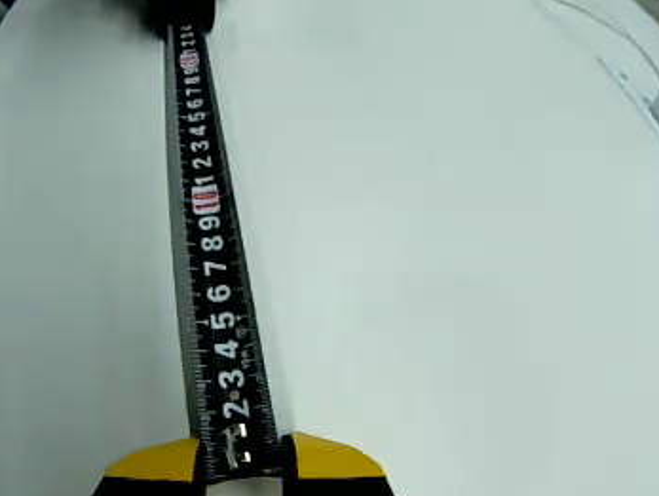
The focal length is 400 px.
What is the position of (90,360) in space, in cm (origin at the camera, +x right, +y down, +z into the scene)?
(-8.2, 4.1, 11.9)

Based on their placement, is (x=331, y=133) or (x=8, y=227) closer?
(x=8, y=227)

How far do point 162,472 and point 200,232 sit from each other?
0.090m

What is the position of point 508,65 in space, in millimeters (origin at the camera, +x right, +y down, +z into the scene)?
(136, -128, 251)

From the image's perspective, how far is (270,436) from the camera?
0.372 feet

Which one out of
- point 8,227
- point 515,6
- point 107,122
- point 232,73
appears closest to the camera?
point 8,227

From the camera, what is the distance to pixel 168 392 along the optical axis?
12.1 cm

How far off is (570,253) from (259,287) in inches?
6.14

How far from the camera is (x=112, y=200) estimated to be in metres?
0.149

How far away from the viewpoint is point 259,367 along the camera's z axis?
0.406 feet

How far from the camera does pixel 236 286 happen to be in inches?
5.34

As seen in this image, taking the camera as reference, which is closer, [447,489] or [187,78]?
[447,489]

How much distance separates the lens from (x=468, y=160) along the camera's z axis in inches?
7.66

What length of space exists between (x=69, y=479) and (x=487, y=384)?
156 mm

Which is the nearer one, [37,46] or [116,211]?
[116,211]

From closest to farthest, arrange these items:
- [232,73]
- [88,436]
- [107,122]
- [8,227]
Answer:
[88,436] → [8,227] → [107,122] → [232,73]

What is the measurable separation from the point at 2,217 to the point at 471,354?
8.19 inches

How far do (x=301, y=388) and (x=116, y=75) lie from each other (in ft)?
0.638

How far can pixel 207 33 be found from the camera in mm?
215

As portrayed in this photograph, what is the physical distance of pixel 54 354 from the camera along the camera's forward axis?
116mm

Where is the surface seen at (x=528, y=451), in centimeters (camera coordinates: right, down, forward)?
(8.4, 8.0, 13.3)

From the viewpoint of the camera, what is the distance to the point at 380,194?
0.174 m

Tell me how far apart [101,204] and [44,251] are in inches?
1.26
